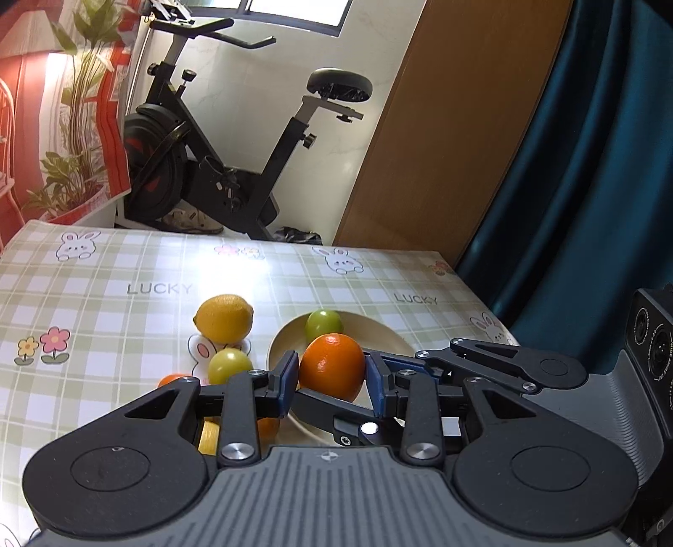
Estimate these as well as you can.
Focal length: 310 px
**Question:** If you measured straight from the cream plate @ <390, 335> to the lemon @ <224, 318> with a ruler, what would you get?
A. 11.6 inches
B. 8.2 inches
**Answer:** B. 8.2 inches

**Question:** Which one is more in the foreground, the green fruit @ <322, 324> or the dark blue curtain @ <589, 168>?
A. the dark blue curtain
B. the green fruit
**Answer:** B. the green fruit

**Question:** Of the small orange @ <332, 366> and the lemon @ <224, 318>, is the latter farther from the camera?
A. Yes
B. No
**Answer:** A. Yes

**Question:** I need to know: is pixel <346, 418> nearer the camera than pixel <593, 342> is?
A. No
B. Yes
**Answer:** B. Yes

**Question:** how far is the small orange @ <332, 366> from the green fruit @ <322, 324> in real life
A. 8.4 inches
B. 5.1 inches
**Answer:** A. 8.4 inches

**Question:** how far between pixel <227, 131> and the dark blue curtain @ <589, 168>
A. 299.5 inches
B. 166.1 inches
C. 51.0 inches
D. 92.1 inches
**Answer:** C. 51.0 inches

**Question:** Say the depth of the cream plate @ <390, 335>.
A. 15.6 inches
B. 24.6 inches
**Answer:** A. 15.6 inches

